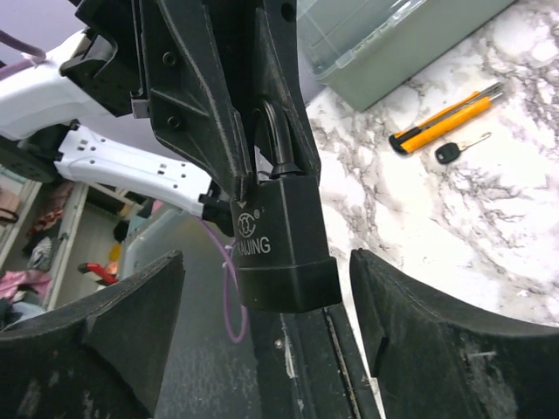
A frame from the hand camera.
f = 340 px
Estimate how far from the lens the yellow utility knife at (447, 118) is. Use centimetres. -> about 42.8 cm
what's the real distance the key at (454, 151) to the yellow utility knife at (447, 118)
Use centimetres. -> about 4.7 cm
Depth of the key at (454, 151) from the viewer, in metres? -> about 0.412 m
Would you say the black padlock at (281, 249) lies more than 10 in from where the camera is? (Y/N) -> N
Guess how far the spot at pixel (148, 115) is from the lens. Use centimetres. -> about 17.9 cm
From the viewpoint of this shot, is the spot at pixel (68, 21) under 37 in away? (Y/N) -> Y
